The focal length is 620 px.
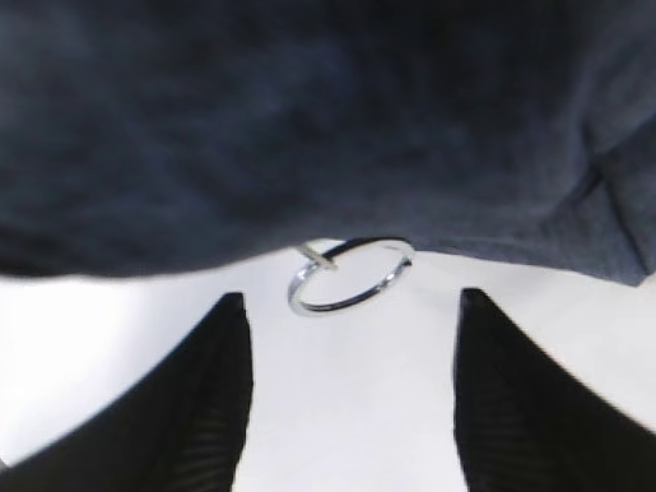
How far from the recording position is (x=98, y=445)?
0.073 m

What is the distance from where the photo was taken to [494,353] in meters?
0.093

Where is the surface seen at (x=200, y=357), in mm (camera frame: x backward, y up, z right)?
(-93, -16, -18)

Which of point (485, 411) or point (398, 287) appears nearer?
point (485, 411)

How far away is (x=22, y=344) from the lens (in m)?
0.360

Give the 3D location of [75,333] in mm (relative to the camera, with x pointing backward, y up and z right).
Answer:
(-331, -44, -129)

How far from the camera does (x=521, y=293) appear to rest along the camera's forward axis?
0.628 ft

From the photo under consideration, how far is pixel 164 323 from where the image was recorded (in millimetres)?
291

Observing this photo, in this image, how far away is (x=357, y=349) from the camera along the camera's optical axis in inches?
8.86

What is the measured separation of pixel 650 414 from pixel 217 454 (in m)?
0.123

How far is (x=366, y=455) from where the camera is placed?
0.217m

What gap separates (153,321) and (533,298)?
0.179 m

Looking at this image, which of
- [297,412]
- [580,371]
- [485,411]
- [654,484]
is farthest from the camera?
[297,412]

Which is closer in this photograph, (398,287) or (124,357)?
(398,287)

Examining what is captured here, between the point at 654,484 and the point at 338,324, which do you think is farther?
the point at 338,324

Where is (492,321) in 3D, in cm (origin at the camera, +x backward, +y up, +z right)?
(-10.2, -1.2, 2.7)

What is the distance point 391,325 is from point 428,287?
0.019 metres

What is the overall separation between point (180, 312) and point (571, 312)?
0.172 meters

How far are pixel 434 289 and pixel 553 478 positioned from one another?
14.3cm

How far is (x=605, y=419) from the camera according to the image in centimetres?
7.7

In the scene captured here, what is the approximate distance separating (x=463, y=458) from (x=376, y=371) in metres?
0.108

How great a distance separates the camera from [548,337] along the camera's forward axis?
185 millimetres

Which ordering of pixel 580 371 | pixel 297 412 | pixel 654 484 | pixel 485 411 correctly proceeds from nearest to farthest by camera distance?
pixel 654 484
pixel 485 411
pixel 580 371
pixel 297 412
